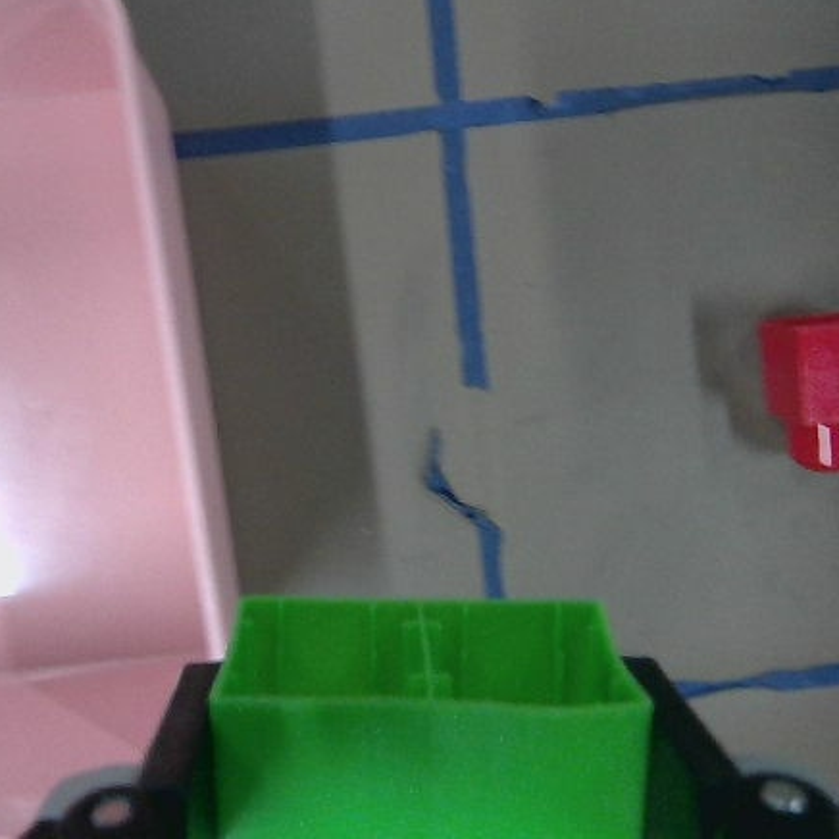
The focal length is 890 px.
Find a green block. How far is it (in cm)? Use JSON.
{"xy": [370, 718], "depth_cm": 12.8}
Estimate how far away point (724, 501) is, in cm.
36.4
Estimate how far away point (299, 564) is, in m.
0.36
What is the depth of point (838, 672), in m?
0.37
